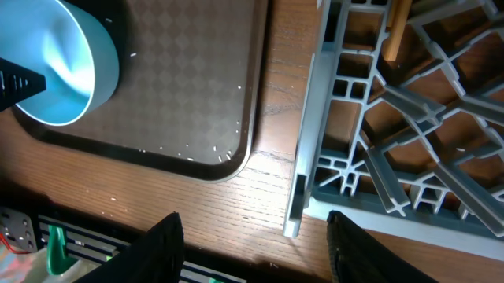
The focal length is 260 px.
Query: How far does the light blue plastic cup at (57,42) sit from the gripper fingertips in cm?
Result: 29.9 centimetres
